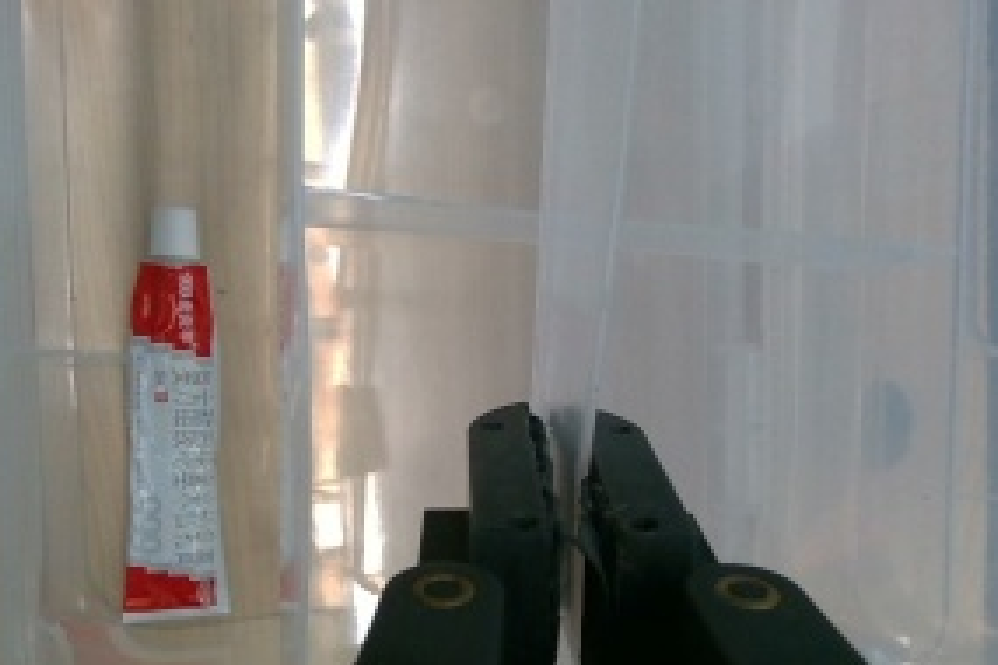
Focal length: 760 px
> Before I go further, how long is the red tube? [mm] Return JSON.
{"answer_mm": 134}
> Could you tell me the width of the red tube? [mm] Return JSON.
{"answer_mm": 28}
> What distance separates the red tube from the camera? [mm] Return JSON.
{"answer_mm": 244}
